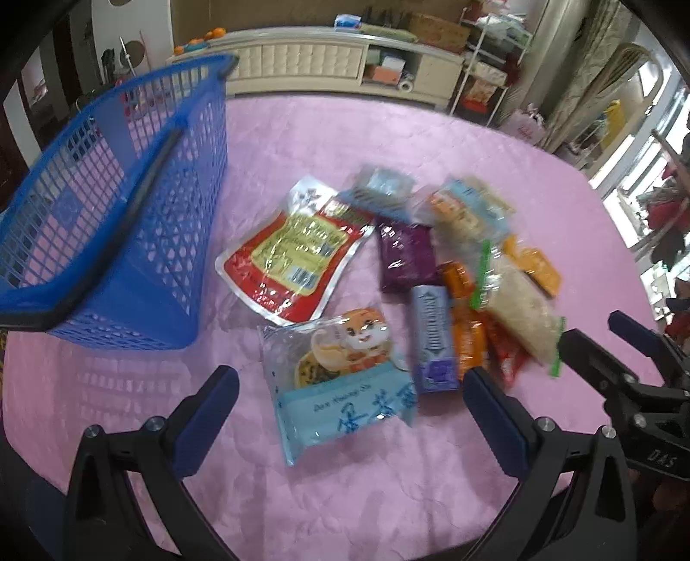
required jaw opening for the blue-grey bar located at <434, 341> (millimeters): 34
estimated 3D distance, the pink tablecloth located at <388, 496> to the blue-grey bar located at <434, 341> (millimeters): 125
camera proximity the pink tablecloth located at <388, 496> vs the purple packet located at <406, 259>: pink tablecloth
